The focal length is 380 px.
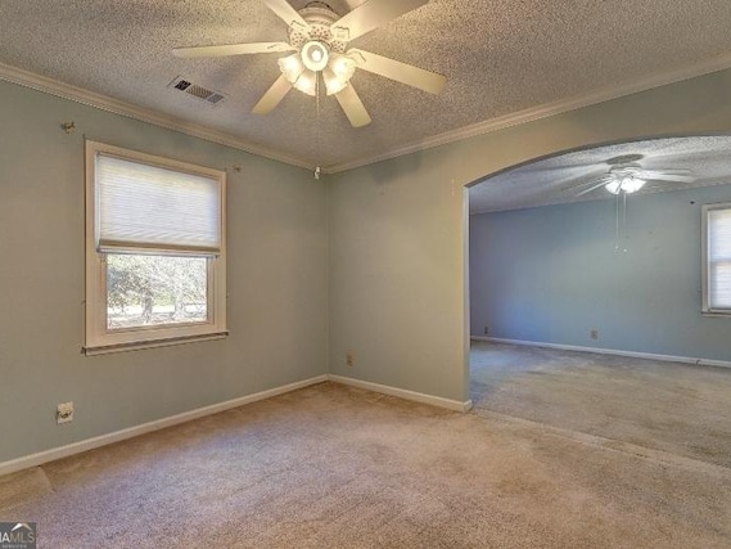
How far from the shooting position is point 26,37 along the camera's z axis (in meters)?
2.17

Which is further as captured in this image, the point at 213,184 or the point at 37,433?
the point at 213,184

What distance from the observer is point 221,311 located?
3.60 meters

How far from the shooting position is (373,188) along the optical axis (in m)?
4.25

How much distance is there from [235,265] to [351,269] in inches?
51.9

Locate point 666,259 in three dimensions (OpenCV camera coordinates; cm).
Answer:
(446, -23, 564)

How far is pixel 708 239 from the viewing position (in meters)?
5.34

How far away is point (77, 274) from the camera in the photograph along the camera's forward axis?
275 cm

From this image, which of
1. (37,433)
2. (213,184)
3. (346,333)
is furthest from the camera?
(346,333)

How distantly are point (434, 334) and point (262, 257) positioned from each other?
1.92 meters

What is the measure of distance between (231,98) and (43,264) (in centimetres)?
175

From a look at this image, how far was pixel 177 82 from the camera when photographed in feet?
8.69

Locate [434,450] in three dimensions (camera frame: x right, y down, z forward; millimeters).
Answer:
(500, 1265, 2744)

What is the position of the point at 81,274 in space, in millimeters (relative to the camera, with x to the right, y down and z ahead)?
(-2049, 0, 2769)

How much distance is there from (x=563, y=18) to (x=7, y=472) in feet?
13.8

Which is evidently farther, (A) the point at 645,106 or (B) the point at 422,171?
(B) the point at 422,171

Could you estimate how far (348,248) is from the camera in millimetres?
4474

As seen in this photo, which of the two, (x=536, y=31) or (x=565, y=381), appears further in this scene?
(x=565, y=381)

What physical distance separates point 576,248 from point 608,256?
487 millimetres

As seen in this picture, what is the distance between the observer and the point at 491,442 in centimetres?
286

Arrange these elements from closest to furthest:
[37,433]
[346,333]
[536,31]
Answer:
[536,31] → [37,433] → [346,333]

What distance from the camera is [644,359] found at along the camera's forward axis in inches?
225

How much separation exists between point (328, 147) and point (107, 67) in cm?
194
